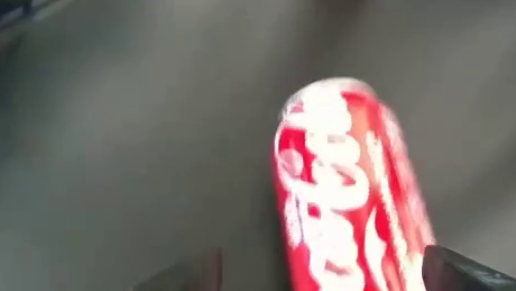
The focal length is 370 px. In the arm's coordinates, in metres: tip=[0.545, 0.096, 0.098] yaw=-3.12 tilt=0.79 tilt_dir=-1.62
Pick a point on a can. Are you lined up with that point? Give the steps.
Can: pixel (356, 220)
Spot straight below the gripper: (306, 289)
Offset right in the picture ~ 0.019 m
Offset up in the picture ~ 0.026 m
Picture right, in the arm's axes = (cos(yaw), sin(yaw)) = (cos(-3.12), sin(-3.12)) = (-1.000, -0.022)
Picture up, in the arm's axes = (-sin(yaw), cos(yaw)) = (0.022, -1.000)
Move = offset right * picture right + offset up * picture up = 0.019 * (-1.000, -0.022) + 0.026 * (0.022, -1.000) = (-0.018, -0.026) m
New position = tip + move = (0.545, 0.096) + (-0.018, -0.026) = (0.527, 0.070) m
Length of the move = sqrt((-0.018)**2 + (-0.026)**2) = 0.032 m
Lined up (within 0.02 m)? 0.032 >= 0.02, so no
